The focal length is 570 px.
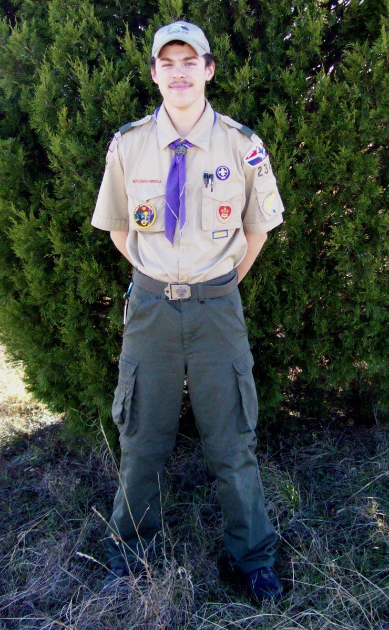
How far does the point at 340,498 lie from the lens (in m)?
3.40

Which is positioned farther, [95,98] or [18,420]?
[18,420]

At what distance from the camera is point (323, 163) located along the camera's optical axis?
3.07m

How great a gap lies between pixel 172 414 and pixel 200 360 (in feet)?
1.05

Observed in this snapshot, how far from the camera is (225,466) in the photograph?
8.86 ft

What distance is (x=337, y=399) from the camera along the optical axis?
4109 millimetres

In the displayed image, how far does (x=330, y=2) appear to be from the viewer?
3.17m

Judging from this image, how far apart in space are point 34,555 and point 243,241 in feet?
6.60

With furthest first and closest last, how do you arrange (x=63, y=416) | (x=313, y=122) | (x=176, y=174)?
(x=63, y=416)
(x=313, y=122)
(x=176, y=174)

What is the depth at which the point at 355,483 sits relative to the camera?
3.52 metres

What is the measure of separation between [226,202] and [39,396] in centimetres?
201

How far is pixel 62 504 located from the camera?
3420 millimetres

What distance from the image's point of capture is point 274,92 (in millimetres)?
3137

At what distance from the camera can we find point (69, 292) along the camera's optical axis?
10.8 ft

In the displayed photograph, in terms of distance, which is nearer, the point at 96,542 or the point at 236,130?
the point at 236,130

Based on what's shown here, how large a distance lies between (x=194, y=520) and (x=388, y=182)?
2223 mm

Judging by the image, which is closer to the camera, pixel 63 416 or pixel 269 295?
pixel 269 295

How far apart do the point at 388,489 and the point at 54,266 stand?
2.44 meters

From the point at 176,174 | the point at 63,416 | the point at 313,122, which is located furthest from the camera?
the point at 63,416

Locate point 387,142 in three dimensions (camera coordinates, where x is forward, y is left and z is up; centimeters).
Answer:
(314, -107, 96)

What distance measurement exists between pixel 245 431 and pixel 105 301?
126 cm

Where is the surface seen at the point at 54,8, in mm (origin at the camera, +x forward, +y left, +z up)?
(3164, 783, 1715)

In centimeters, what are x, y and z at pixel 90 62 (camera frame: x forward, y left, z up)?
(328, 60, 146)
